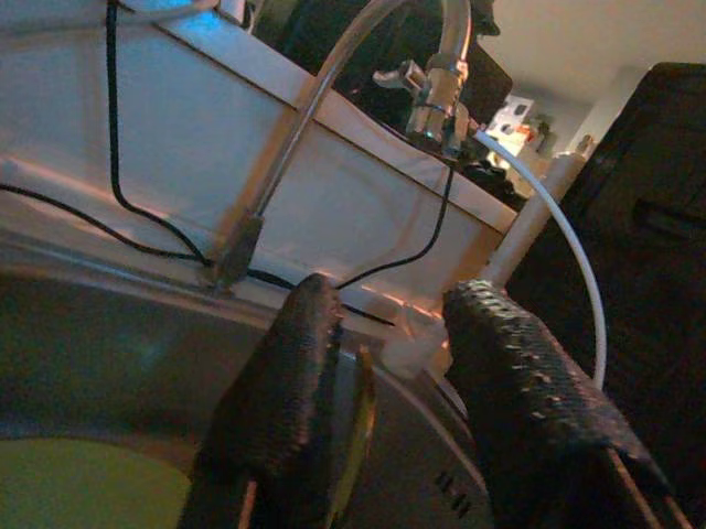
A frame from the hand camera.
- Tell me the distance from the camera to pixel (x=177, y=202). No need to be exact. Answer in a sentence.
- From where the picture was taken, pixel (x=177, y=202) is about 458mm away.
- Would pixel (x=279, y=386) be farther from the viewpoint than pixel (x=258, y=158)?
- no
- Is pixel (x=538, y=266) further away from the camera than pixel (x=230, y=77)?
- yes
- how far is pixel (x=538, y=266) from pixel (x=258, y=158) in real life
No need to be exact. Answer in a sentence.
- The segment joining pixel (x=258, y=158) and pixel (x=538, y=266) has a length of 333mm.
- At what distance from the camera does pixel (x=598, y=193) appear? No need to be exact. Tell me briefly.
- Pixel (x=598, y=193) sits 474mm from the camera.
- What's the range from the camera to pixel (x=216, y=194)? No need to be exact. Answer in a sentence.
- Relative to the camera, pixel (x=216, y=194) sits at a depth of 469mm.
